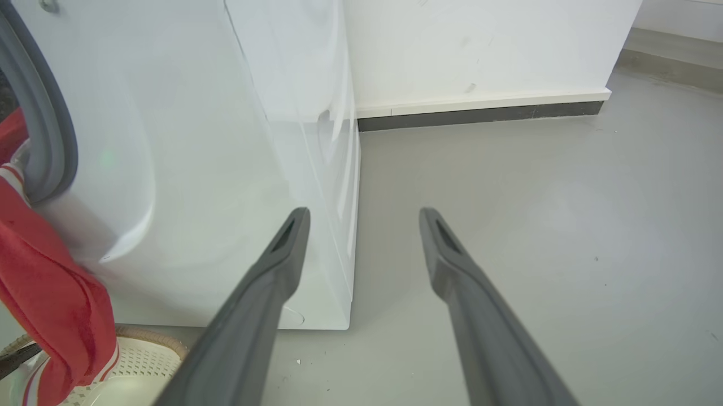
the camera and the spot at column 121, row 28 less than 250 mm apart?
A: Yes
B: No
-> A
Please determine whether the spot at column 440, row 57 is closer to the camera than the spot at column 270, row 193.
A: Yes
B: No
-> B
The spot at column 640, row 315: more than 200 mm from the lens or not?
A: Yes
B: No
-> A
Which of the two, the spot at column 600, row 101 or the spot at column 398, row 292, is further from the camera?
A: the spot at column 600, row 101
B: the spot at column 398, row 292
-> A
